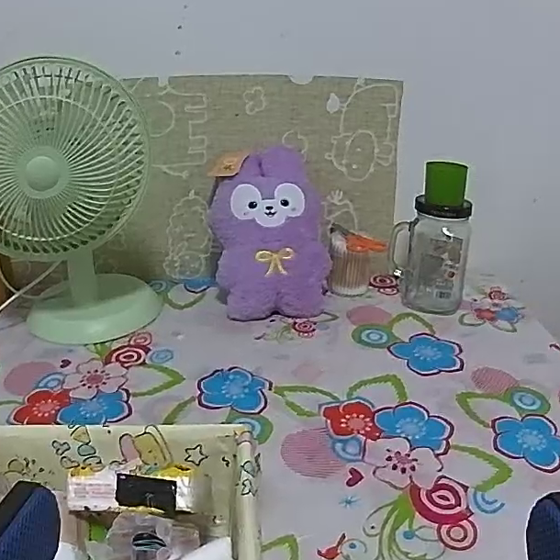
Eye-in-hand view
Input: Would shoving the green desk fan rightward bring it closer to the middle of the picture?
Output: Yes.
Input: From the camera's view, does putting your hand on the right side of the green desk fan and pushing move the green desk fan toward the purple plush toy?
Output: No.
